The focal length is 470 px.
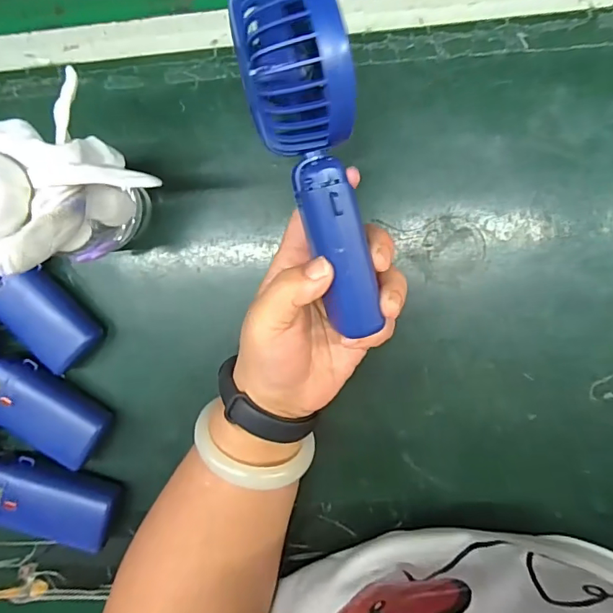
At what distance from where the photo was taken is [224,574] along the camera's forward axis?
0.30 metres

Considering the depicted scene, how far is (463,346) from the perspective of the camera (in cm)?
34.7

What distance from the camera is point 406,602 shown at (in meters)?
0.26

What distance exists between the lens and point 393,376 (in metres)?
0.35

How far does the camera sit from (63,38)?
32.3cm

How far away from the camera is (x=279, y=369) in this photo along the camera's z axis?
0.858 ft

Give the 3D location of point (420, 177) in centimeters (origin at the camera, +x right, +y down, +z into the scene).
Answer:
(8.1, -9.5, 32.8)

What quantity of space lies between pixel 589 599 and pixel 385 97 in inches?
11.80

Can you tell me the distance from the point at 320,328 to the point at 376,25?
0.22m

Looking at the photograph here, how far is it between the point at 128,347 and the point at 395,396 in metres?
0.20

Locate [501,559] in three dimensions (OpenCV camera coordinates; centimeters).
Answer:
(10.4, 13.2, 28.7)

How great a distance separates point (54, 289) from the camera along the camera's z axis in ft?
1.10

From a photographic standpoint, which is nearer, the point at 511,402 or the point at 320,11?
the point at 320,11

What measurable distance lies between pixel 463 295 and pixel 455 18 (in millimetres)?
199

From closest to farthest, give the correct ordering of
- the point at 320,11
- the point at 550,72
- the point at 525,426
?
the point at 320,11 → the point at 550,72 → the point at 525,426

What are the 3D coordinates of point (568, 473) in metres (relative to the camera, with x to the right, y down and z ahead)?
(0.178, 0.109, 0.357)

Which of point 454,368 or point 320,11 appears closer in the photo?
point 320,11

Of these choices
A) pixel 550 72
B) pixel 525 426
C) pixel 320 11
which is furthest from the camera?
pixel 525 426

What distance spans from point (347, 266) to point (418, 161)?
0.14m

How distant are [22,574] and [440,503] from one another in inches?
12.42

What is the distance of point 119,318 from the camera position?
349mm

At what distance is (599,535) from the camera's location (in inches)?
14.19

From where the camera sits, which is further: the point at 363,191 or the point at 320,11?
the point at 363,191
